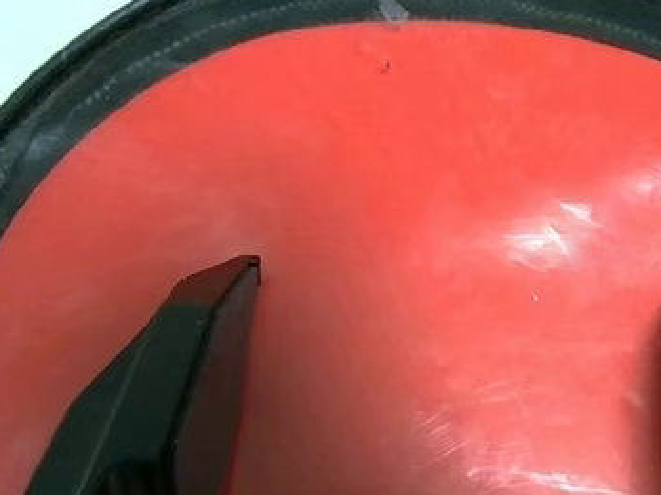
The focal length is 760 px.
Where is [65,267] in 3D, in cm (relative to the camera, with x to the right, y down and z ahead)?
(-4.6, 0.4, 13.6)

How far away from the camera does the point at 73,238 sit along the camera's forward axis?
0.451 ft

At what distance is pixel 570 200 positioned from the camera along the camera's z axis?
0.139 metres

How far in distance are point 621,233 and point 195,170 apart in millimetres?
80

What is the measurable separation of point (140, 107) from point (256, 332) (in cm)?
5.0

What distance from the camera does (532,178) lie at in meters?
0.141

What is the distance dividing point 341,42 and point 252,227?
0.043 metres

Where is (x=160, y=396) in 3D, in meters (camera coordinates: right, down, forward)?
(-0.019, 0.017, 0.089)

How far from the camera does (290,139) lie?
144 mm

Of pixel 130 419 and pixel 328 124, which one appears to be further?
pixel 328 124

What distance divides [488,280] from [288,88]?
5.4 centimetres

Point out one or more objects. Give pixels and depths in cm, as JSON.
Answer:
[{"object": "red panel", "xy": [465, 126], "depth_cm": 14.6}]

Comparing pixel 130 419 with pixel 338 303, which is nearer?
pixel 130 419

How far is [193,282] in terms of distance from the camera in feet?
0.378

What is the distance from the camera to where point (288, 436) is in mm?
124

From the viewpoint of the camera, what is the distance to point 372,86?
149mm

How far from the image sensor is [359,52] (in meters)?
0.151
